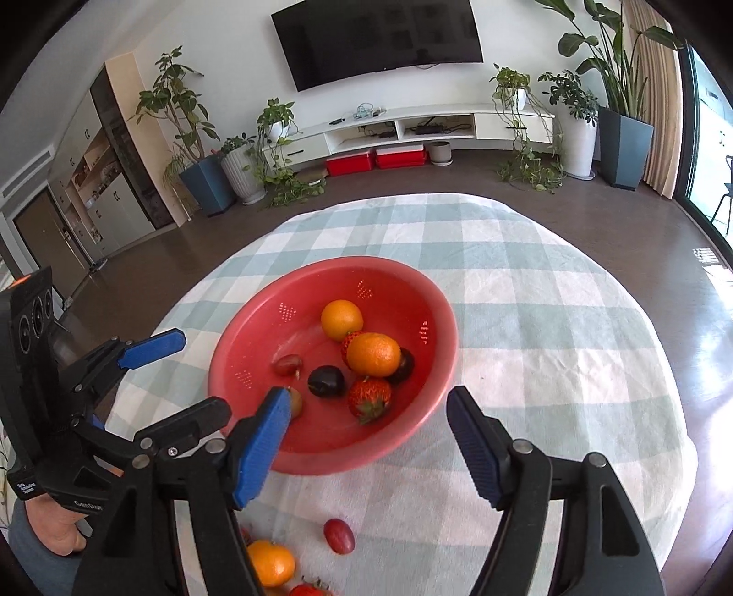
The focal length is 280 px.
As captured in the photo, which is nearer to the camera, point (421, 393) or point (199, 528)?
point (199, 528)

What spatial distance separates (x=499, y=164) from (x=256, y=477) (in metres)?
2.083

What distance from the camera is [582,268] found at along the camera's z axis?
0.258 metres

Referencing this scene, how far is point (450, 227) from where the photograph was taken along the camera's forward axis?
359 millimetres

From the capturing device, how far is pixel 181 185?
2183mm

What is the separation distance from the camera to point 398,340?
9.88 inches

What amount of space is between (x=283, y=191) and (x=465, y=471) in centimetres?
214.4

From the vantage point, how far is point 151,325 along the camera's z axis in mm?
1361

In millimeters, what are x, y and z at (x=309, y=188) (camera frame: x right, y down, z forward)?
(-413, -931, 1819)

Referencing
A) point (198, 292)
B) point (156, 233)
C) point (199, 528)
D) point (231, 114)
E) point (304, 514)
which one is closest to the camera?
point (199, 528)

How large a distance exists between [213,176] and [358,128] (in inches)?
50.43

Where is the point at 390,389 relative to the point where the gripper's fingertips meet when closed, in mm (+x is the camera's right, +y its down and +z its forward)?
(16, 15, 73)

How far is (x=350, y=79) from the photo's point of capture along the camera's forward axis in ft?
4.812

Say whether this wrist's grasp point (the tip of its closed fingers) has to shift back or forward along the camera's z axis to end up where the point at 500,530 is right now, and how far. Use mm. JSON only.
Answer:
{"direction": "back", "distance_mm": 84}

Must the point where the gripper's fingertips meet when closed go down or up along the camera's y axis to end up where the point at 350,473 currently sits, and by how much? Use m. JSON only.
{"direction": "down", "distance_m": 0.077}

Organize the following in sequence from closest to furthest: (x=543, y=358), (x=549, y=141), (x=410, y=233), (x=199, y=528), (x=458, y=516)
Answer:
(x=199, y=528) < (x=458, y=516) < (x=543, y=358) < (x=410, y=233) < (x=549, y=141)

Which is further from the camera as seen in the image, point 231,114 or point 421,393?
point 231,114

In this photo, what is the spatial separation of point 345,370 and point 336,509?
121 millimetres

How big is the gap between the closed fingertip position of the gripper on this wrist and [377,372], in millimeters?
62

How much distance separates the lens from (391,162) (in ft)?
5.827

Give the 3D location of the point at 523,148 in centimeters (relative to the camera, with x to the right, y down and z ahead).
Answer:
(95.9, -104.4, 128.7)

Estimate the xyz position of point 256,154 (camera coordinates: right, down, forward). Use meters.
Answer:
(-0.846, -1.260, 1.771)

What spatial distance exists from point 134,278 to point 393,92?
277.9cm

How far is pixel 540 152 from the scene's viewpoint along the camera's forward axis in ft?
4.586

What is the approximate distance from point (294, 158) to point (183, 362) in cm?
190.5

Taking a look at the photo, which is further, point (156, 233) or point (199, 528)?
point (156, 233)

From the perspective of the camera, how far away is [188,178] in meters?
1.883
